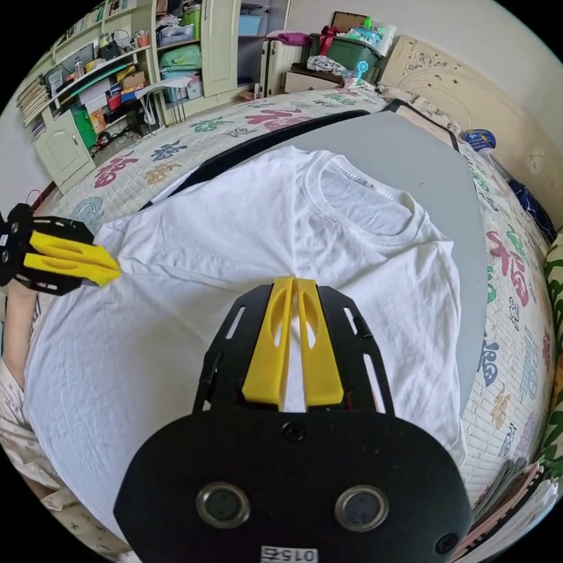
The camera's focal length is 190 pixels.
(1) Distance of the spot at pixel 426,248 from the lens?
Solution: About 352 mm from the camera.
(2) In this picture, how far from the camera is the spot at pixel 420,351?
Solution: Close to 270 mm.
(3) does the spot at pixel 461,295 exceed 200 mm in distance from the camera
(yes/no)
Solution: Yes.
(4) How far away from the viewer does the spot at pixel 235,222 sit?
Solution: It's 375 mm away.
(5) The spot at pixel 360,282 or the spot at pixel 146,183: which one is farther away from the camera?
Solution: The spot at pixel 146,183, by depth.
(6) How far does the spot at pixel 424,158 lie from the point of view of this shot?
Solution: Depth: 672 mm.
